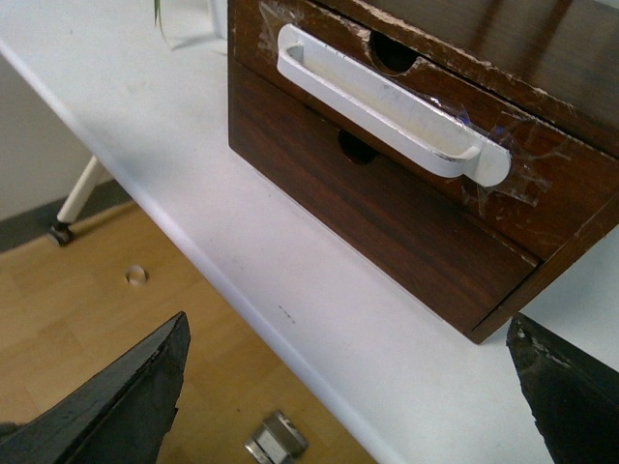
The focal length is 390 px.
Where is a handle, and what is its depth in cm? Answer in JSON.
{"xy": [387, 106], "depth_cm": 27.1}
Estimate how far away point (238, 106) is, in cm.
41.3
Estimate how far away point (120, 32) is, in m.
0.63
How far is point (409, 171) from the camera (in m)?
0.29
